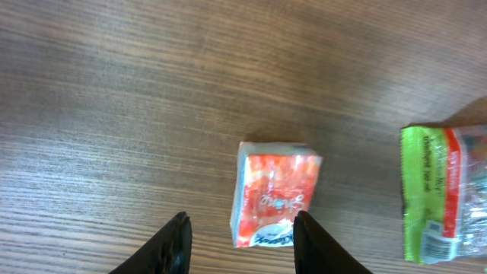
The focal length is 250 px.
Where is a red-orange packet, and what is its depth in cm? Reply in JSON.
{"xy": [278, 170], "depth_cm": 15.5}
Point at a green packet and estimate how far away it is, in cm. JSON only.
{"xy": [444, 152], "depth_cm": 18.0}
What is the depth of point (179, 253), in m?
0.079
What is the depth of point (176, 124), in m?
0.168
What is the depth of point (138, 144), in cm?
17.0
